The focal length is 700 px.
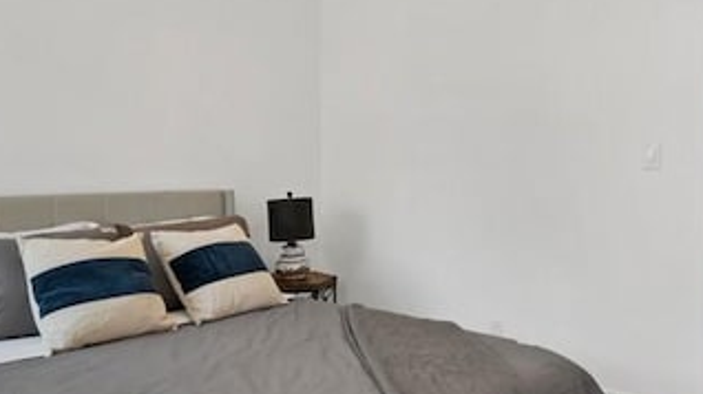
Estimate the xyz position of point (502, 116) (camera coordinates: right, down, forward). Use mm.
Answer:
(816, -432, 3705)

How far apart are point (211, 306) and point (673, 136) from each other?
7.05ft

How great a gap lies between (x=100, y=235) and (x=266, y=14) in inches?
75.8

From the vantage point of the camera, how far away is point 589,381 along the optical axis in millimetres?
2357

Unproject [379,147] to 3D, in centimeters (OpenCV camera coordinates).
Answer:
(18, -30, 428)

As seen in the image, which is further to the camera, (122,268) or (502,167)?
(502,167)

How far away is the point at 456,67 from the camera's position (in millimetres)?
3892

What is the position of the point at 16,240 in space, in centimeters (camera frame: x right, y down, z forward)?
(-124, 16, 275)

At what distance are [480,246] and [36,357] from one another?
2259mm

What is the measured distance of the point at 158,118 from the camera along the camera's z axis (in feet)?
12.0

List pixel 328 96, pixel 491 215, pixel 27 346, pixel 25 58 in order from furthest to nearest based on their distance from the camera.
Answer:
pixel 328 96
pixel 491 215
pixel 25 58
pixel 27 346

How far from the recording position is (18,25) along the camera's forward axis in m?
3.14

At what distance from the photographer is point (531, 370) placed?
7.24 ft

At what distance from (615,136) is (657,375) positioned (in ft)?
3.71

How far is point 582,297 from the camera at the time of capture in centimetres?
343

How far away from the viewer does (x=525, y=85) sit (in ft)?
11.8

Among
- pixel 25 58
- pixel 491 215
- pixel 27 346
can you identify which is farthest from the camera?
pixel 491 215

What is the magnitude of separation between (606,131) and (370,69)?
1.57 meters

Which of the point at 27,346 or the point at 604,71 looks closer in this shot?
the point at 27,346

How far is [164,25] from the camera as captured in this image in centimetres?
368

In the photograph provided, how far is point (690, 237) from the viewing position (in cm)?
305

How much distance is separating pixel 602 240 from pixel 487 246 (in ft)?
2.18

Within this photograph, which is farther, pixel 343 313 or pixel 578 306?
pixel 578 306
